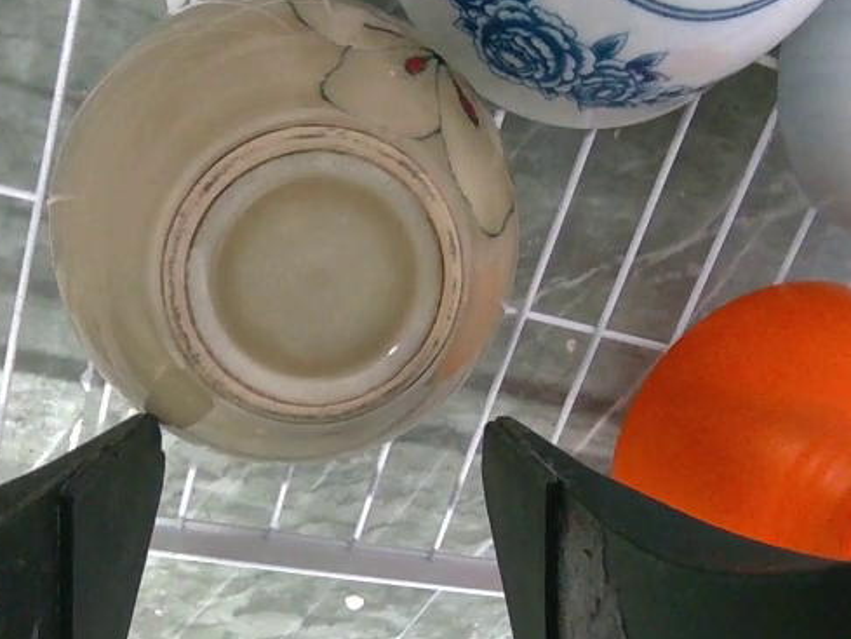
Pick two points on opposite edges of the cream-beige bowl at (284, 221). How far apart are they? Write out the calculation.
Physical span ~ 9.4 cm
Opposite edges: (120, 392), (447, 66)
Apparent span = sqrt((447 - 120)**2 + (392 - 66)**2) = 462 px
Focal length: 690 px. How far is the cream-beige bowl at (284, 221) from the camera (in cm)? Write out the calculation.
Depth = focal length * physical span / apparent span = 690 * 9.4 / 462 = 14.0 cm
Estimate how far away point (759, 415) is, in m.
0.183
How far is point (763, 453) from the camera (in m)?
0.181
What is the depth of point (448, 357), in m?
0.147
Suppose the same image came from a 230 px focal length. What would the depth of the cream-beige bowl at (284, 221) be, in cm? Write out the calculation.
Depth = focal length * physical span / apparent span = 230 * 9.4 / 462 = 4.7 cm
